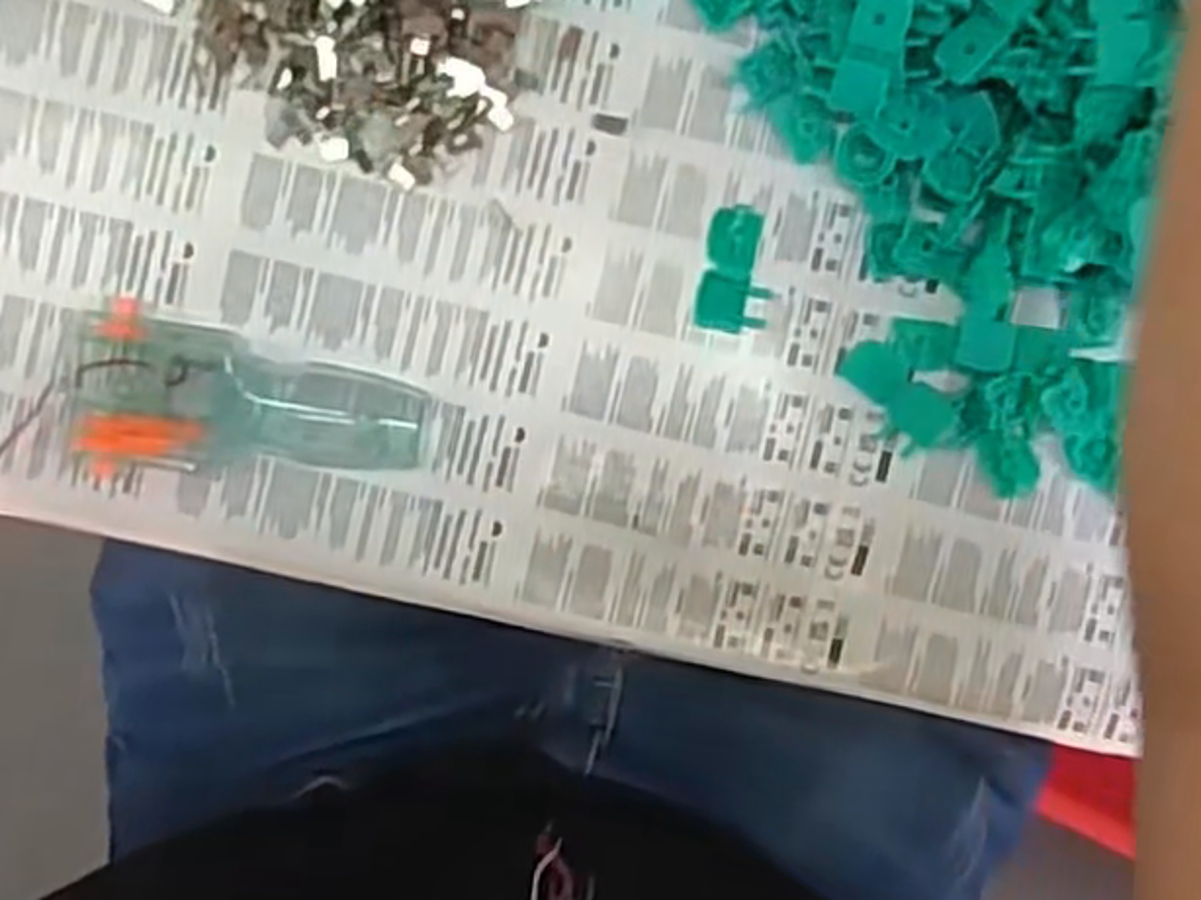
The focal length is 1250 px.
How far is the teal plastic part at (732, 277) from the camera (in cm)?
44.2
